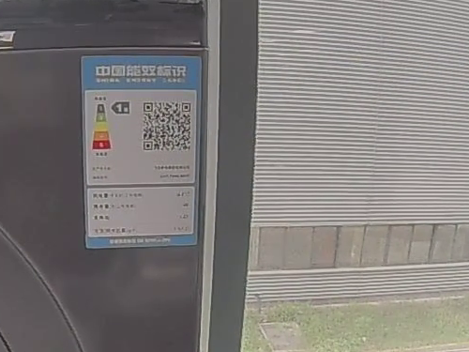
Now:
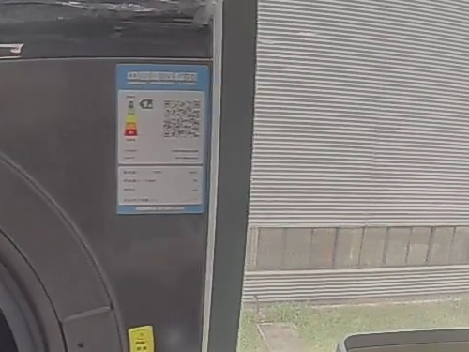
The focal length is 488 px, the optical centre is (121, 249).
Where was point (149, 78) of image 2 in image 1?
[124, 74]
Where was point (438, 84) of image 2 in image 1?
[451, 81]
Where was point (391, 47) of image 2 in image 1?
[402, 41]
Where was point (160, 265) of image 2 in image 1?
[143, 306]
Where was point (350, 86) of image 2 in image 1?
[358, 84]
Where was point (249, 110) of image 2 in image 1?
[249, 110]
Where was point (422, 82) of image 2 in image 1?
[435, 78]
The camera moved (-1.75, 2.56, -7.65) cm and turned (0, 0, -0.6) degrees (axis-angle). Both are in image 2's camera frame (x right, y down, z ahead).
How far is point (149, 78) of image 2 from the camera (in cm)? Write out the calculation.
In image 1: (124, 74)
Lens distortion: too large to triangulate
Depth by eye ~ 34.0 cm
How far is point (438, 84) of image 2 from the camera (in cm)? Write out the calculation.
In image 1: (451, 81)
Lens distortion: too large to triangulate
Depth by eye ~ 95.9 cm
